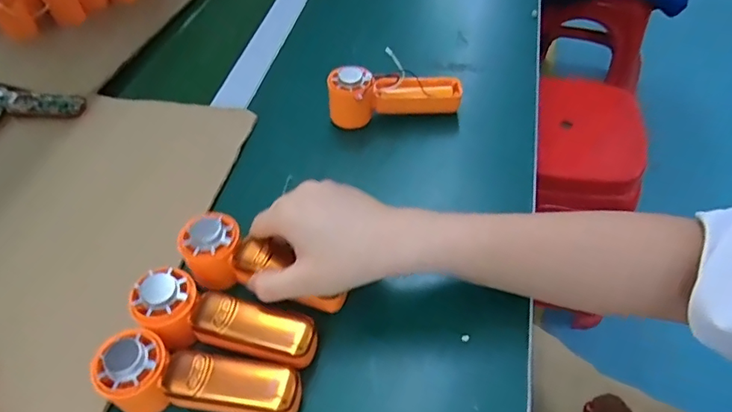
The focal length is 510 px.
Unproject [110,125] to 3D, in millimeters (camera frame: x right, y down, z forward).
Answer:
(-263, -83, 520)

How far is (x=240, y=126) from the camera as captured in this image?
50.6 cm

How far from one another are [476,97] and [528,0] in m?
0.205

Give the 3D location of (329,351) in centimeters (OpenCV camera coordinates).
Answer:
(-2.6, 10.5, 36.3)

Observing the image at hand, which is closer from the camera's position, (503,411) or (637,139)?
(503,411)

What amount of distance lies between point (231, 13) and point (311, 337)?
2.370 ft

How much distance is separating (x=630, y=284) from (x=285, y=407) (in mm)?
238

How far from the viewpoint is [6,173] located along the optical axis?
1.594ft

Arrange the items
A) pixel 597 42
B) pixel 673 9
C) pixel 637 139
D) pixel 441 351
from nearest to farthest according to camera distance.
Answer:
1. pixel 441 351
2. pixel 637 139
3. pixel 673 9
4. pixel 597 42

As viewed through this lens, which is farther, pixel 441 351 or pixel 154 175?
pixel 154 175

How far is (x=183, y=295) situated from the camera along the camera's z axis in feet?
1.121

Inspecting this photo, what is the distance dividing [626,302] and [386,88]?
0.903ft

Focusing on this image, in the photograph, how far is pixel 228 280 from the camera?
375 mm

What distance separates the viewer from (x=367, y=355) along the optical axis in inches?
14.33

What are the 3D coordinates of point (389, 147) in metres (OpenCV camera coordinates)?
(0.024, -0.060, 0.516)

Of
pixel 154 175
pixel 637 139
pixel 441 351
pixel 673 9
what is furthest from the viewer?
pixel 673 9

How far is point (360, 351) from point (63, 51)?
60.3 cm

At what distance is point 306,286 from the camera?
0.331 m

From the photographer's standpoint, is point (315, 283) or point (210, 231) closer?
point (315, 283)

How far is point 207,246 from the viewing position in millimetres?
366

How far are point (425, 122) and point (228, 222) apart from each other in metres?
0.229

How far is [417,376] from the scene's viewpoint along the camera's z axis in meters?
0.357

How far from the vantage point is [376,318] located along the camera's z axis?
0.383m
